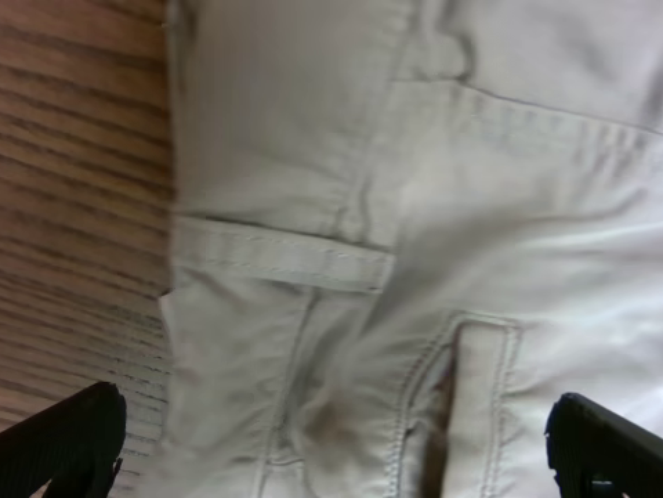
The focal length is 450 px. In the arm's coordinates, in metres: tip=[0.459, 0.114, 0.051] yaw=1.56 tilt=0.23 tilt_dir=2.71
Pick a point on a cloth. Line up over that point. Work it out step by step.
Cloth: pixel (478, 219)
Going straight down, the gripper lands at: (323, 312)
Error right in the image: about 0.052 m
Error up in the image: about 0.031 m
Image right, in the arm's axes = (cos(yaw), sin(yaw)) = (cos(1.56), sin(1.56)) = (0.011, 1.000)
Image up, in the arm's axes = (-sin(yaw), cos(yaw)) = (-1.000, 0.011)
Move = error right * image right + error up * image up = 0.052 * (0.011, 1.000) + 0.031 * (-1.000, 0.011) = (-0.030, 0.052) m
Goal = tip + move = (0.459, 0.114) + (-0.030, 0.052) = (0.429, 0.166) m
Length of the move = sqrt((-0.030)^2 + 0.052^2) = 0.060 m
Lined up before moving (within 0.02 m)? 0.060 >= 0.02, so no
